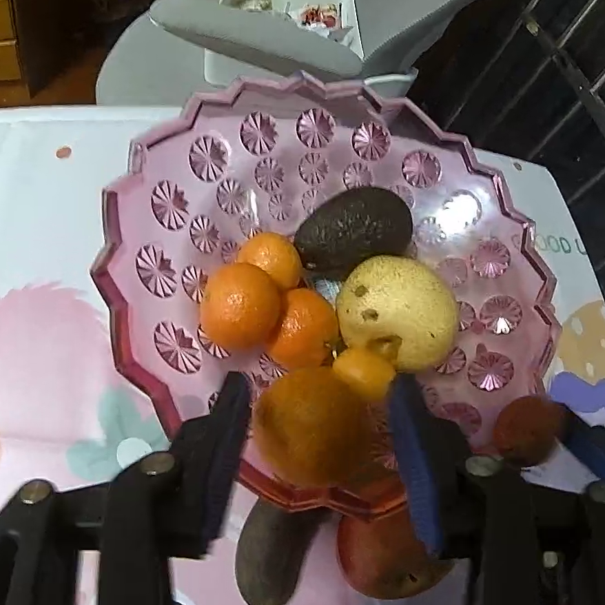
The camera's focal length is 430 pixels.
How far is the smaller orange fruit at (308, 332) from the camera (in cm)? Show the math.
True size ≈ 3.3 cm
Edges: (279, 323), (336, 341)
Size in the image = √((336 - 279)² + (341 - 323)²) = 60 px
Depth = focal length × true size / size in the image = 430 × 3.3 / 60 = 23.6 cm
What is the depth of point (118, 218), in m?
0.194
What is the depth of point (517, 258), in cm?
27.4
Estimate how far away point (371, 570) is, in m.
0.166
